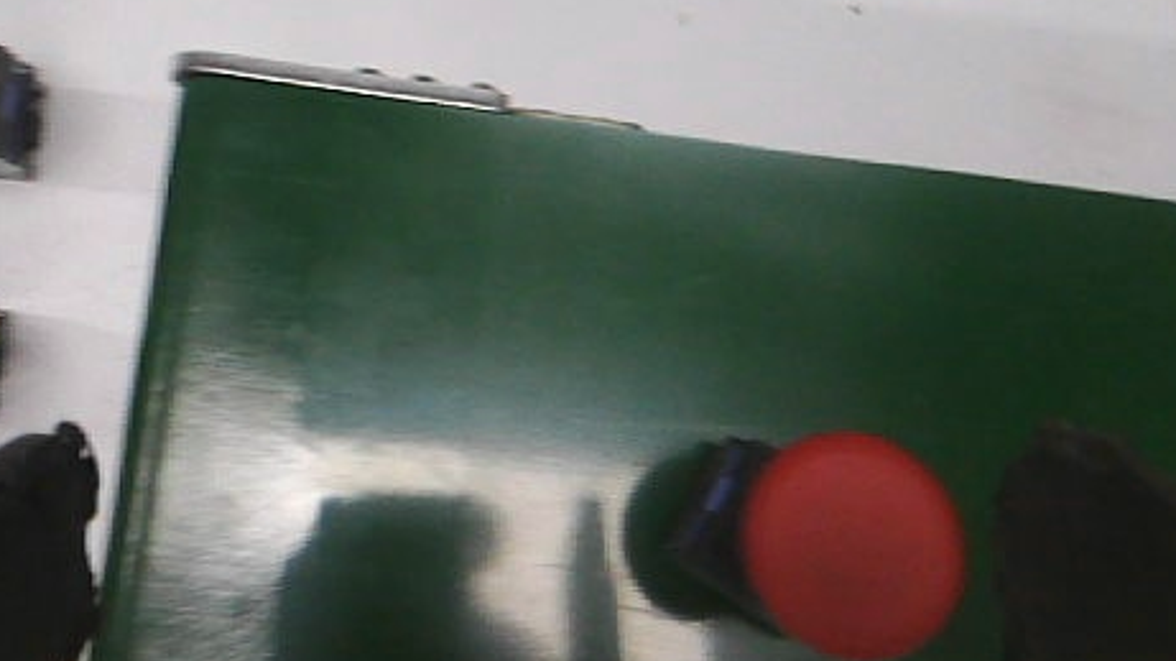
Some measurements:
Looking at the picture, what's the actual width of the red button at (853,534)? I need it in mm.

About 38 mm

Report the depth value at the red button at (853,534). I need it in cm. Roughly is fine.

About 22 cm

